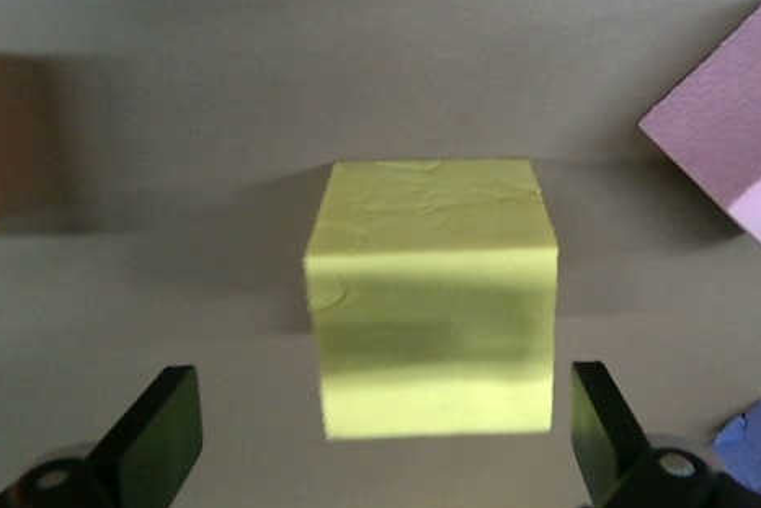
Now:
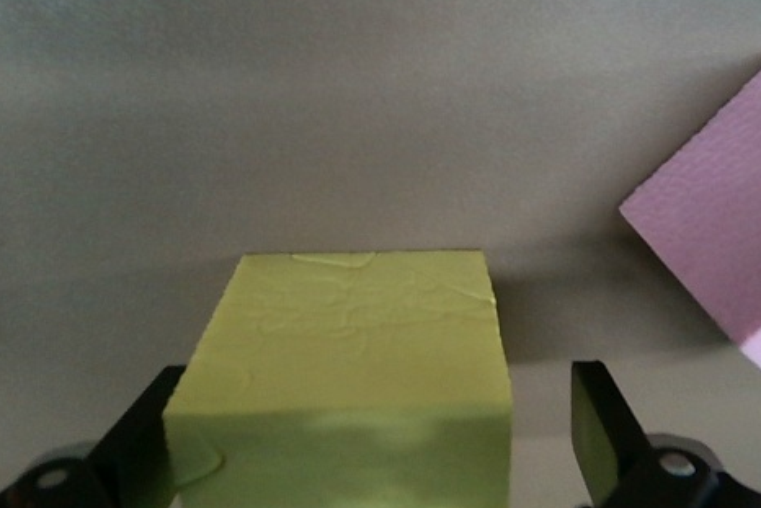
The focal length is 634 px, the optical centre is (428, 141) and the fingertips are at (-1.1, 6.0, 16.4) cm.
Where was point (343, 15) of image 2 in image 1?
out of view
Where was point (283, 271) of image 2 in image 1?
[370, 172]
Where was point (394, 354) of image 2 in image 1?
[469, 223]
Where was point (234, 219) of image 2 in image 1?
[328, 133]
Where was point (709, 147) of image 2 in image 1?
[712, 72]
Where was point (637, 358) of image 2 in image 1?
[653, 250]
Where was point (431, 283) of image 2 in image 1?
[489, 179]
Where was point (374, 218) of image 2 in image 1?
[440, 132]
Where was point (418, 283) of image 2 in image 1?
[479, 179]
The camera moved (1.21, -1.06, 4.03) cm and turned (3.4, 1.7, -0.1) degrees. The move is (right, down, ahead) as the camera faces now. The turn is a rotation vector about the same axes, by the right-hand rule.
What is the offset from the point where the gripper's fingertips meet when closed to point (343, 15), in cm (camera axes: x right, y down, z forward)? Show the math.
Same point in image 1: out of view, so can't triangulate
Depth ≈ 14.7 cm
Right of the camera = (x − centre x) × depth / focal length = (343 − 428) × 14.7 / 634 = -2.0 cm
Down from the camera = (y − centre y) × depth / focal length = (15 − 141) × 14.7 / 634 = -2.9 cm
Offset = (right, down, depth) − fingertips = (-2.0, -2.9, 14.7) − (-1.1, 6.0, 16.4) = (-0.9, -8.9, -1.7) cm
Between the fingers? no
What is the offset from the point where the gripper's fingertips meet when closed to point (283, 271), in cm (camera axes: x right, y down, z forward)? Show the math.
Same point in image 1: (370, 172)
Lens distortion: small
Corrected for the turn = (370, 172) rotated by (-3.4, -1.7, 0.1) degrees = (351, 210)
Disparity in x = 351 − 283 = 68 px
Pixels from centre = 351 − 428 = -77 px
Depth = (focal length × move right − pixels from centre × move ahead) / disparity = (634 × 1.21 − (-77) × 4.03) / 68 = (767.14 − (-310.31)) / 68 = 1077.45 / 68 = 15.8 cm
Right of the camera = (x − centre x) × depth / focal length = (283 − 428) × 15.8 / 634 = -3.6 cm
Down from the camera = (y − centre y) × depth / focal length = (271 − 141) × 15.8 / 634 = 3.2 cm
Offset = (right, down, depth) − fingertips = (-3.6, 3.2, 15.8) − (-1.1, 6.0, 16.4) = (-2.5, -2.8, -0.6) cm
Between the fingers? no
